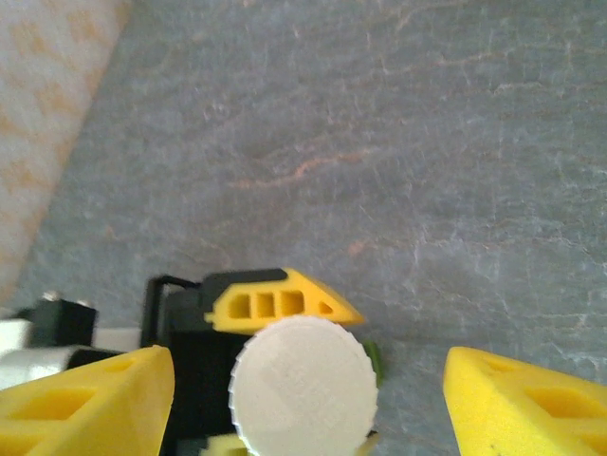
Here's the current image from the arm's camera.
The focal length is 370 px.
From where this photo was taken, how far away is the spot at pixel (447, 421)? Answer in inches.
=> ~12 inches
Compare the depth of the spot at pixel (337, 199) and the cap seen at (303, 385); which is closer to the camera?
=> the cap seen at (303, 385)
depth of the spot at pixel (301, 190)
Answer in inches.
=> ~17 inches
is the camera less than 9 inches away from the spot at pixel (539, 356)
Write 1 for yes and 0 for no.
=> 0
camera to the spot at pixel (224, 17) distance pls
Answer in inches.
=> ~21 inches
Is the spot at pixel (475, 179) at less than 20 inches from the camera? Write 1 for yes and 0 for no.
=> 1
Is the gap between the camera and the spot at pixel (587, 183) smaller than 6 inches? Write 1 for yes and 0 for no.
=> 0
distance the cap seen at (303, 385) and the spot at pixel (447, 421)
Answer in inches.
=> ~10 inches
